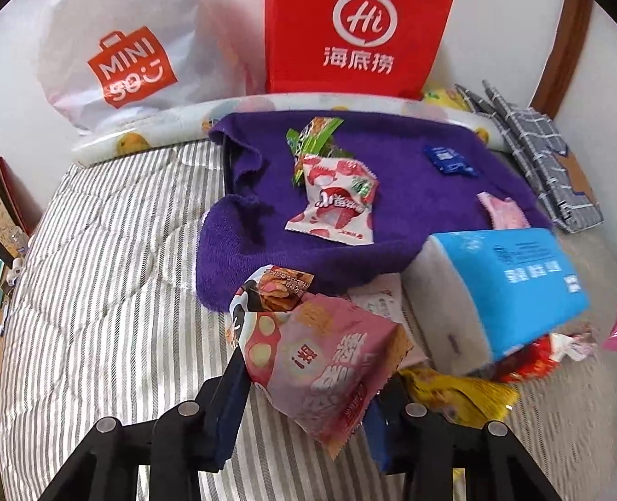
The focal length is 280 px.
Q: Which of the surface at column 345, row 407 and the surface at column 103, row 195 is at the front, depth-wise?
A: surface at column 345, row 407
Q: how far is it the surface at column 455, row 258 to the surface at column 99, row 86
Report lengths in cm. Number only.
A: 39.0
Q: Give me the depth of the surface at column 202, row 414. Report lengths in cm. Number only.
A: 6.6
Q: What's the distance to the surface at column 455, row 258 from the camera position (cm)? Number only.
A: 15.3
